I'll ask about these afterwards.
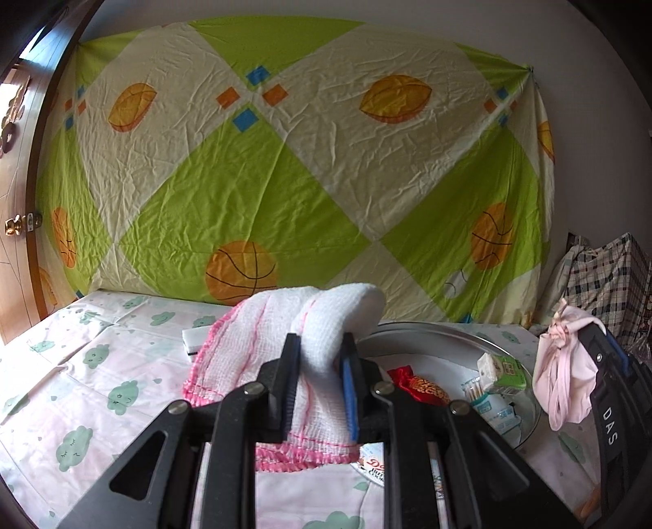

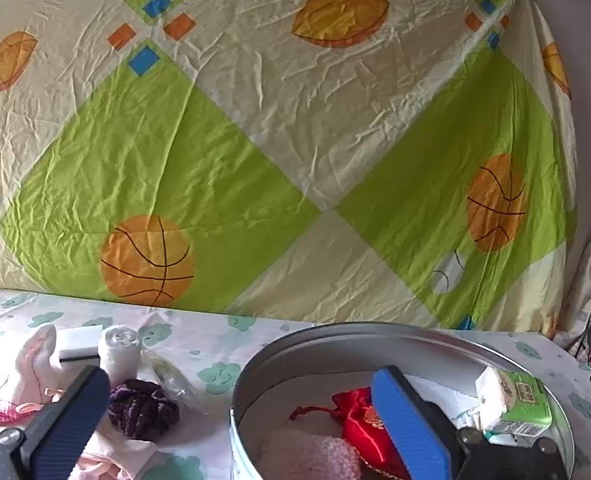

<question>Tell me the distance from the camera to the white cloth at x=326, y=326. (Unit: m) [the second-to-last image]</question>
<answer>The camera is separated from the white cloth at x=326, y=326 by 0.105 m.</answer>
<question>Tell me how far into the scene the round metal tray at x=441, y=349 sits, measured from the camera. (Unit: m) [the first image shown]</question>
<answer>Measured from the camera, the round metal tray at x=441, y=349 is 0.361 m away.</answer>
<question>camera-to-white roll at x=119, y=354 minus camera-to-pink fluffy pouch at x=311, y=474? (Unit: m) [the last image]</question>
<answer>The difference in camera distance, the white roll at x=119, y=354 minus the pink fluffy pouch at x=311, y=474, is 0.061 m.</answer>
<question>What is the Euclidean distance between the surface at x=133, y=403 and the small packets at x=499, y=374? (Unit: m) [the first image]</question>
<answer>Measured in 3D, the distance from the surface at x=133, y=403 to the small packets at x=499, y=374 is 0.446 m.</answer>
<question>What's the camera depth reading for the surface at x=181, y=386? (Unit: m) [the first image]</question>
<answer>Relative to the camera, the surface at x=181, y=386 sits at a depth of 0.266 m.</answer>
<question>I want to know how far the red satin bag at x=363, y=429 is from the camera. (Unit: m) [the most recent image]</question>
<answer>The estimated depth of the red satin bag at x=363, y=429 from the camera is 0.179 m.</answer>
